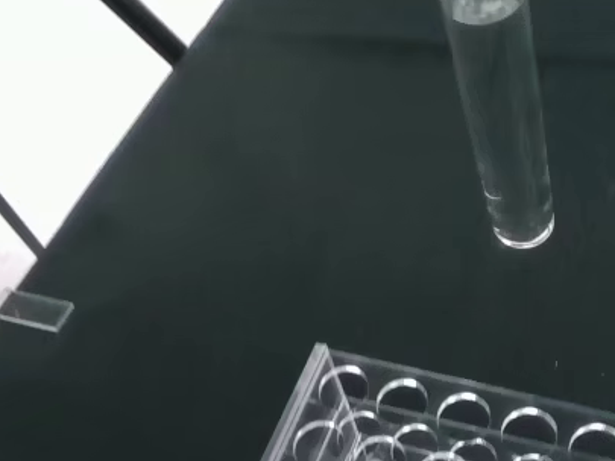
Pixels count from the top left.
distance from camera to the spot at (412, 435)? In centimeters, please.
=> roughly 40.3 centimeters
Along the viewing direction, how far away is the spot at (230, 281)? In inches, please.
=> roughly 19.5 inches
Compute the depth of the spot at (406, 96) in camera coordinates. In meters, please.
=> roughly 0.568 meters
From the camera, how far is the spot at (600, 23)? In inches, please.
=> roughly 22.6 inches
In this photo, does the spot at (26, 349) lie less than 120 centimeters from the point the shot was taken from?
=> yes
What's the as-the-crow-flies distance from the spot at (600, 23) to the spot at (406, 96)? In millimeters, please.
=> roughly 131 millimeters
